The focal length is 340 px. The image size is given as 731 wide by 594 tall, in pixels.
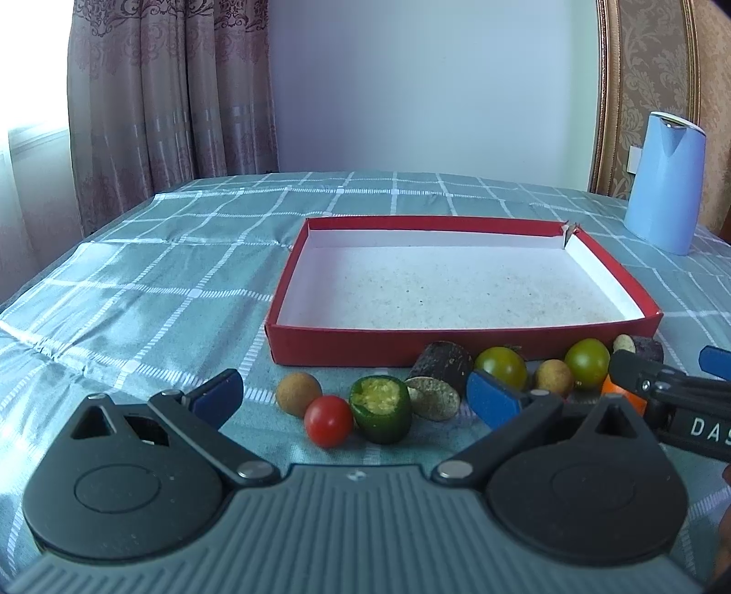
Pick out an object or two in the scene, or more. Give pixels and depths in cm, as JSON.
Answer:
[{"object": "longan", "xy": [298, 393], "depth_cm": 17.9}, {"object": "tray", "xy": [347, 351], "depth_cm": 21.0}, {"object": "empty red box", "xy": [457, 285], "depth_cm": 30.1}, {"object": "tablecloth", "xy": [136, 297], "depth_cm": 29.2}]

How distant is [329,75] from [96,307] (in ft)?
3.88

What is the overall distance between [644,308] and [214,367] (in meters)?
0.36

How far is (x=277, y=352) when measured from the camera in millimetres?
214

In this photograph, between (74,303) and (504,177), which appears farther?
(504,177)

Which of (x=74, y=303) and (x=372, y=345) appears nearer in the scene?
(x=372, y=345)

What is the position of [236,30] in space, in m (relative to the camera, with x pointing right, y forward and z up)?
(-0.448, 0.936, 0.968)

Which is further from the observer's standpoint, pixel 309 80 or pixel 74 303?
pixel 309 80

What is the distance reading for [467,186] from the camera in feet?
1.98

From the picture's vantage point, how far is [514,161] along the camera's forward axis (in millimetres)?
1030

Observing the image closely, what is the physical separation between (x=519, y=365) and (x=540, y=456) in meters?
0.13

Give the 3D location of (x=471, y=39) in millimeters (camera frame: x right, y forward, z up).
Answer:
(383, 865, 841)

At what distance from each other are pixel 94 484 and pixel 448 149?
1.25 m

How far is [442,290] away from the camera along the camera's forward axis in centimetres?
29.3

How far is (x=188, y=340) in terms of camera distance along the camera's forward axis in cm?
24.1

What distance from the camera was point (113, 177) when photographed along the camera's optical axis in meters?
0.74

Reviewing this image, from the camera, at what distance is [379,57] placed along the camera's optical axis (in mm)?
1009

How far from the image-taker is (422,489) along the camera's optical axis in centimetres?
5.5
